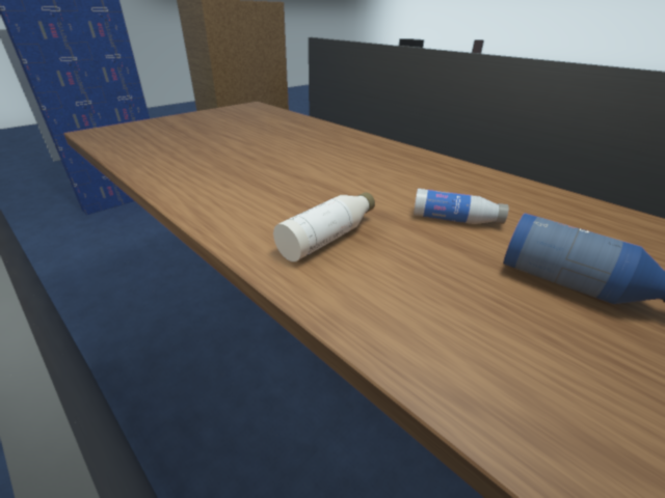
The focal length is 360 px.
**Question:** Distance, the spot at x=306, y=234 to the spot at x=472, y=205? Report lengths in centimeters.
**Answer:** 26 cm

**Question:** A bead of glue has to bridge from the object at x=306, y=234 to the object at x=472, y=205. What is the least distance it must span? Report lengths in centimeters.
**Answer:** 6 cm

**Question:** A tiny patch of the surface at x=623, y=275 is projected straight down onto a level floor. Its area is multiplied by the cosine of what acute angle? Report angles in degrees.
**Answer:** 63 degrees

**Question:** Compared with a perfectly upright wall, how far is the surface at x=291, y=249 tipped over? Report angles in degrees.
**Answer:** 0 degrees

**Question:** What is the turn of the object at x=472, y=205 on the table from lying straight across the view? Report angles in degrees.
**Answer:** 16 degrees

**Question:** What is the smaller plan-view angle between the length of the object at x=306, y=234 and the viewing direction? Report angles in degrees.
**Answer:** 42 degrees

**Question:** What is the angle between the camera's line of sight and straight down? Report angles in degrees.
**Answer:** 56 degrees

